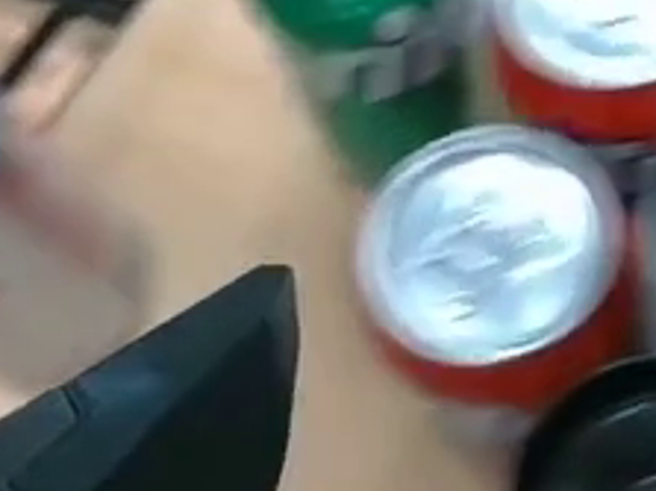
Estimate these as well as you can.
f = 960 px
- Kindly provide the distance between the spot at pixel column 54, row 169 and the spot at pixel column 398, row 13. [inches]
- 4.5 in
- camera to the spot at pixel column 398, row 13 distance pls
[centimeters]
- 25.3 cm
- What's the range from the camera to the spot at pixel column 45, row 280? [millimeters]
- 302 mm
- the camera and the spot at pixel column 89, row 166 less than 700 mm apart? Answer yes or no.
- Yes
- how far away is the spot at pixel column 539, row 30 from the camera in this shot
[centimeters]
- 22.3 cm
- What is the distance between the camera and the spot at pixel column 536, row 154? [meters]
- 0.209 m
